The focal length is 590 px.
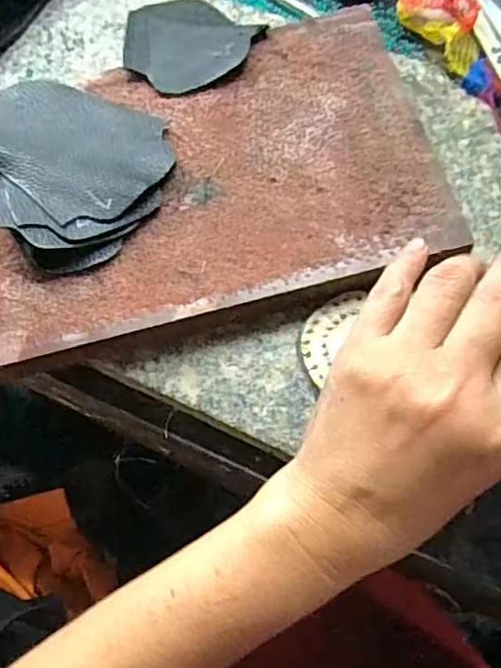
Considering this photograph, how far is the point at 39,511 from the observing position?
1.672ft

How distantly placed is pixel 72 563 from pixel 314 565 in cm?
33.8

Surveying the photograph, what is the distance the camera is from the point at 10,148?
349 millimetres

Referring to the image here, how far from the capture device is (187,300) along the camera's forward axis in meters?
0.33

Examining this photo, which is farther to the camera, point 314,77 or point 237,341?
point 314,77

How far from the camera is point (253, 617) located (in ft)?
0.75

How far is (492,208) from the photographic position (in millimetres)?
373

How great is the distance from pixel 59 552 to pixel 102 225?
310mm

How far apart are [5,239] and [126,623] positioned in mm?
225

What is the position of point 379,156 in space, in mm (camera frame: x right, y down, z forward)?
(71, -96, 364)

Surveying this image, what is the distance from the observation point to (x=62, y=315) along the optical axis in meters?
0.32

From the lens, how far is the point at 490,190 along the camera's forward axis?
379 mm

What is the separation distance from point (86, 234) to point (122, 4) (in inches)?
8.44

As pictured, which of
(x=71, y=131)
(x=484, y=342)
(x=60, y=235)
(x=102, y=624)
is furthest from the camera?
(x=71, y=131)

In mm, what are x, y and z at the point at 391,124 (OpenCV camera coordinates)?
(80, -116, 374)

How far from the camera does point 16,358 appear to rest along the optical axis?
1.026ft

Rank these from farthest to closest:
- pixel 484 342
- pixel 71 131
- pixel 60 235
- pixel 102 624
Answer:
pixel 71 131 > pixel 60 235 > pixel 102 624 > pixel 484 342

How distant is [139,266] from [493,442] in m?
0.21

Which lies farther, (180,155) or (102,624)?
(180,155)

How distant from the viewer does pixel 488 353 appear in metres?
0.22

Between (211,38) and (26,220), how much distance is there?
0.17 m

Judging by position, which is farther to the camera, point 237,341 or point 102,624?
point 237,341

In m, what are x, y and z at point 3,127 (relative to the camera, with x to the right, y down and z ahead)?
(-0.143, -0.115, 0.357)
